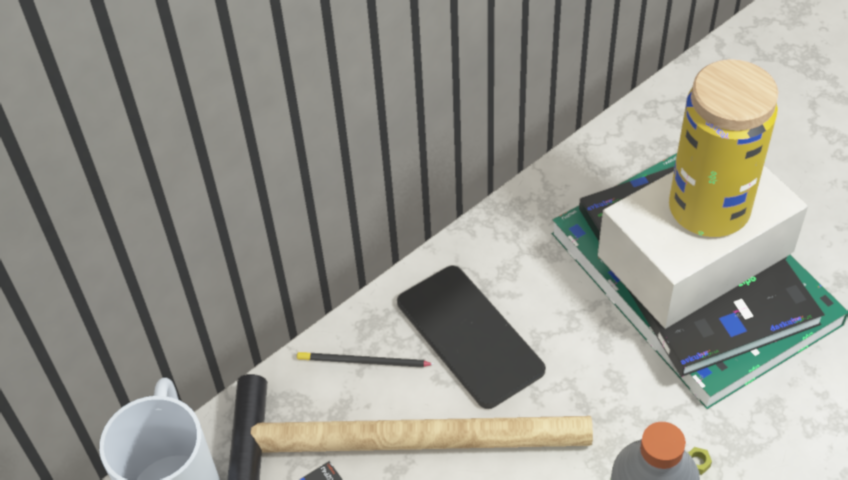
1. Can you tell how far the mug at <156, 440> is from the camera (cm)? A rough figure will do.
Estimated at 107cm.
2. camera to the hammer at <382, 432> distance pls
Report lengths in cm. A rough figure will do.
I'd say 108cm.
3. I need to know: is the jar at <723, 147> nearer the camera than the surface at <462, 353> is?
Yep
4. Give me the depth of the pen at <363, 359>. Report lengths in cm. A rough figure will do.
The depth is 114cm.
5. Tell me the distance between the surface at <599, 82> and the hammer at <382, 432>. Report lengths in cm. A rough figure will do.
Just about 69cm.
6. Along the viewing direction, how far away is the surface at <210, 387> (cm)? A rough figure will do.
141cm.
7. Let me know the depth of the surface at <599, 82>. Report lengths in cm. A rough figure will do.
The surface at <599, 82> sits about 161cm away.
